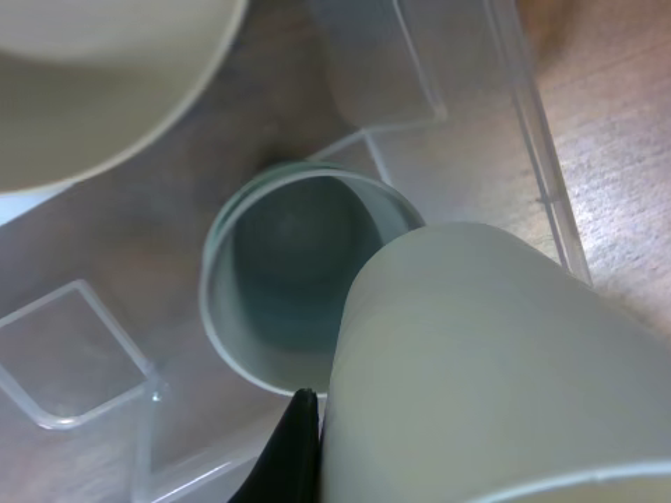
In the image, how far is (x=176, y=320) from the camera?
259 mm

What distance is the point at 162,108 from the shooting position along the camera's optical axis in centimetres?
16.4

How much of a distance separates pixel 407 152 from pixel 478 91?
5.2cm

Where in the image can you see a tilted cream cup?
[512, 377]

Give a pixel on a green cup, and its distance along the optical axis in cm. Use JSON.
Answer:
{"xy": [283, 280], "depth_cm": 24.0}

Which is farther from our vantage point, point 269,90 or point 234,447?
point 234,447

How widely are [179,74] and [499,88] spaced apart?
0.173 m

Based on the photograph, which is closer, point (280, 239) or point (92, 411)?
point (280, 239)

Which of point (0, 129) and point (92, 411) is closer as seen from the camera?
point (0, 129)

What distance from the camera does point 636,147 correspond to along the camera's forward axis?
28.2 cm

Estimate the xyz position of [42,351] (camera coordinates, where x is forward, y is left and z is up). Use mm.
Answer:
(249, 163, -56)

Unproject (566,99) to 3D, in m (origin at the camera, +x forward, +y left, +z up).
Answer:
(0.263, -0.134, 0.088)

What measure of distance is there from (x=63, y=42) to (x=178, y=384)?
18.9 cm

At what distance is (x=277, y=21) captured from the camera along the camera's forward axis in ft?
0.727

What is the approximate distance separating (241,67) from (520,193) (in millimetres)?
177

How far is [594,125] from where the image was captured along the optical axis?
0.272 m

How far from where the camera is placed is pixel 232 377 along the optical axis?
277mm

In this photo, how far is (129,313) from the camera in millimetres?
252

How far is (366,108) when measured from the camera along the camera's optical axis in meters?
0.243
